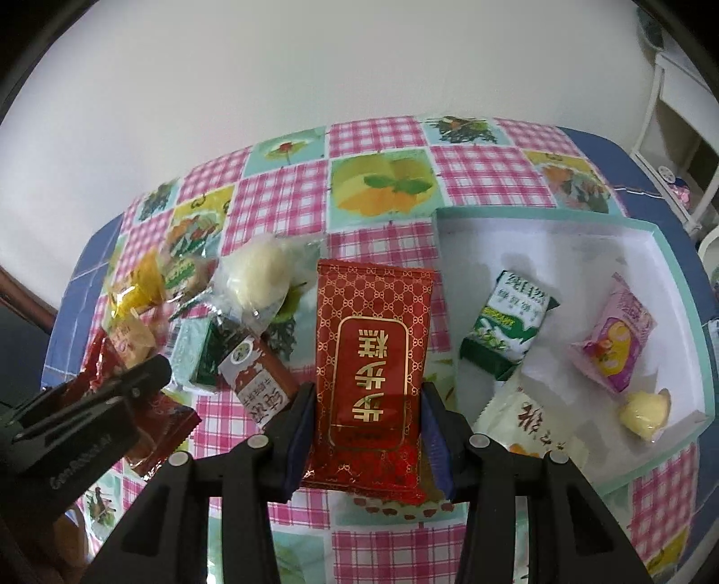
1. Could you estimate how far the spot at pixel x=198, y=258 is from the camera in inches? Use a full sentence.
From the lens, the spot at pixel x=198, y=258 is about 10.0 inches away.
2. Looking at this photo, what's the depth of the tablecloth at x=382, y=548 in inches? Use a full sentence.
The z-distance from the camera to the tablecloth at x=382, y=548 is 5.4 inches.
3. What is the distance between the camera and the spot at pixel x=380, y=155 in inches? Use a full sentence.
Measured from the camera, the spot at pixel x=380, y=155 is 11.4 inches away.
4. What is the true 3D distance from the patterned red packet at x=371, y=360 to the tablecloth at x=382, y=548 in inches? Use a full sentence.
A string stretched from the patterned red packet at x=371, y=360 to the tablecloth at x=382, y=548 would measure 5.5 inches.
5. If I'm looking through this camera, how far away is the spot at pixel x=578, y=183 in inches? Tell me briefly.
The spot at pixel x=578, y=183 sits 9.3 inches from the camera.
6. Can you tell me which is farther away, the spot at pixel x=548, y=387 or the patterned red packet at x=371, y=360? Use a full sentence.
When the spot at pixel x=548, y=387 and the patterned red packet at x=371, y=360 are compared by camera distance, the farther is the spot at pixel x=548, y=387.
7. Need depth of the spot at pixel x=456, y=310 from the camera. Answer in inches. Use a full sentence.
The image puts the spot at pixel x=456, y=310 at a depth of 8.0 inches.
